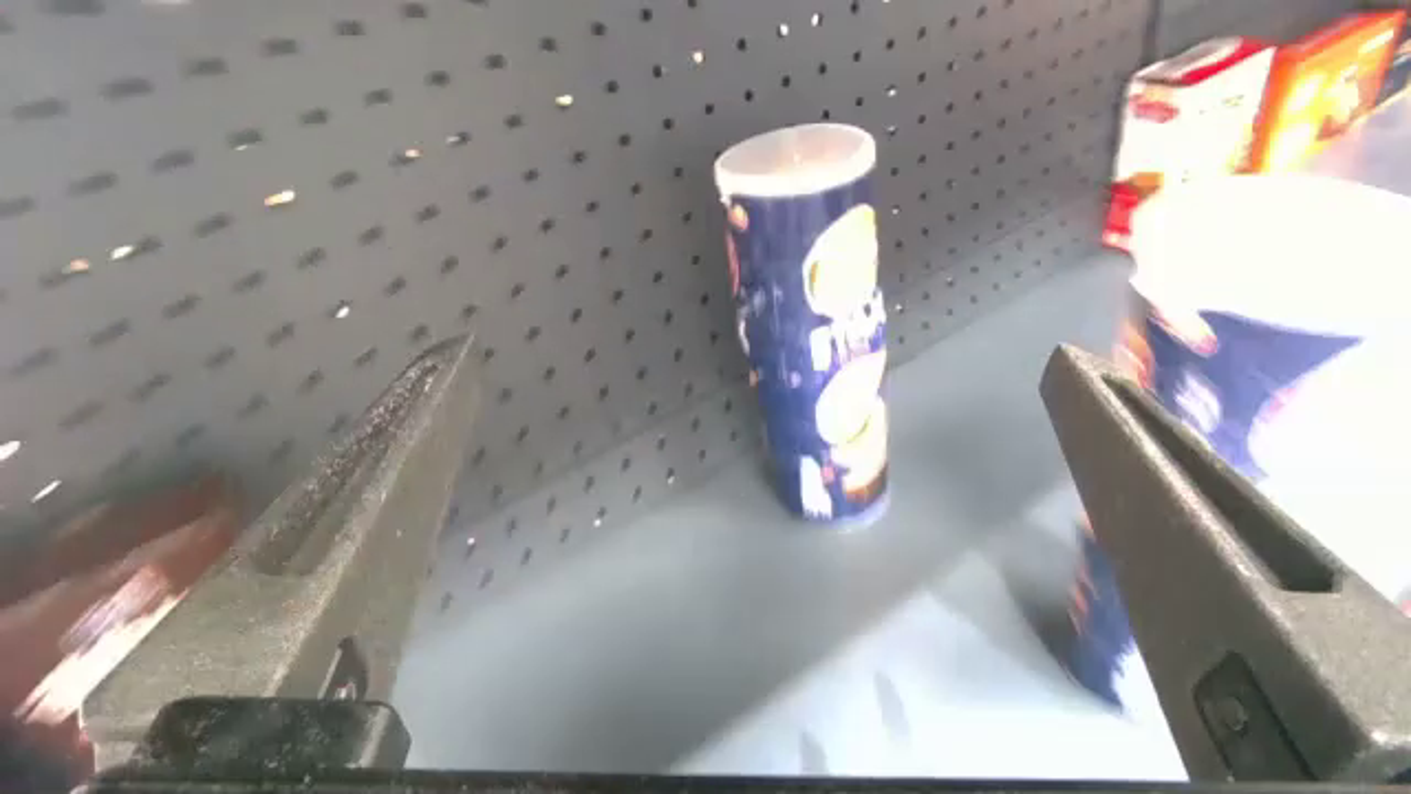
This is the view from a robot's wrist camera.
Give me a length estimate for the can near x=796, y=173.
Estimated 21 cm.
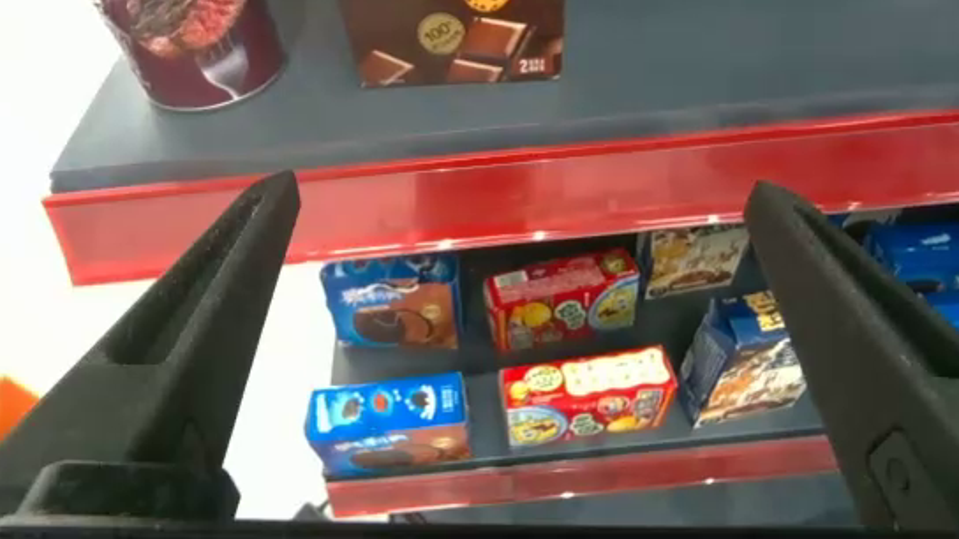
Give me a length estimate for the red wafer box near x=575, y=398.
Estimated 14 cm.
